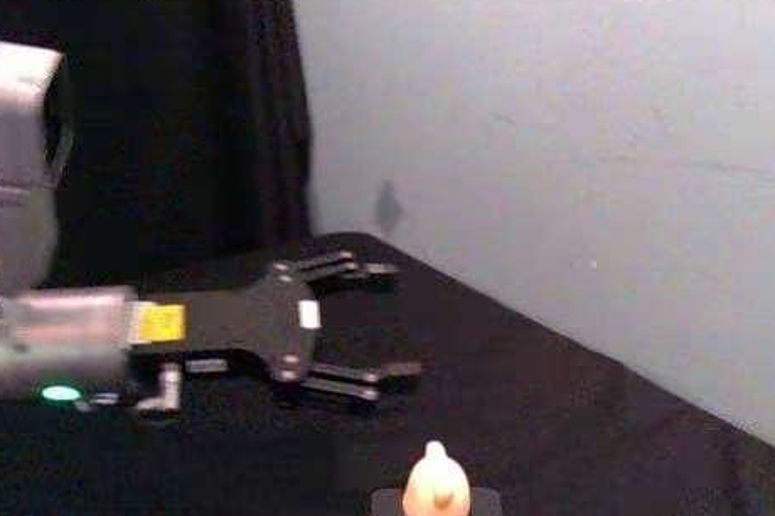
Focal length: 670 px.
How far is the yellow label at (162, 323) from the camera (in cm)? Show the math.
Real size ≈ 2.2 cm
Edges: (140, 325), (183, 322)
Size in the image = √((183 - 140)² + (325 - 322)²) = 43 px
Distance from the camera = focal length · real size / size in the image = 670 · 2.2 / 43 = 34.3 cm
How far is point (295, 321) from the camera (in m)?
0.36
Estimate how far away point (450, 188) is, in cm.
70.4
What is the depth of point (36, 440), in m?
0.47
